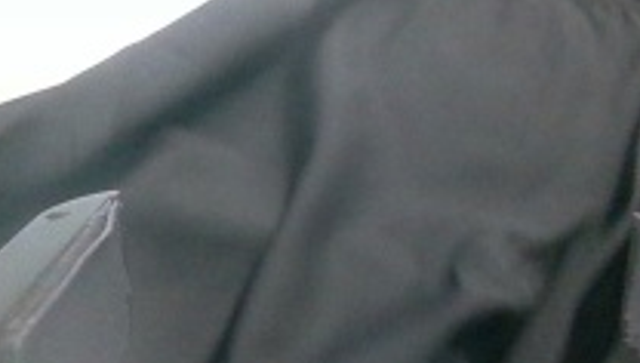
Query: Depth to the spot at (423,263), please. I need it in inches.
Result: 6.7 in
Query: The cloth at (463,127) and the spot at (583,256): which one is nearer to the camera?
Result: the spot at (583,256)
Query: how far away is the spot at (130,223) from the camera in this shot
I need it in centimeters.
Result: 18.2 cm
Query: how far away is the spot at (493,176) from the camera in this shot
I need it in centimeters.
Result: 18.9 cm
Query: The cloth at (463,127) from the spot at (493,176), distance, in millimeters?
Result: 20 mm
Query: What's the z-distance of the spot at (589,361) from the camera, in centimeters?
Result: 15.3 cm
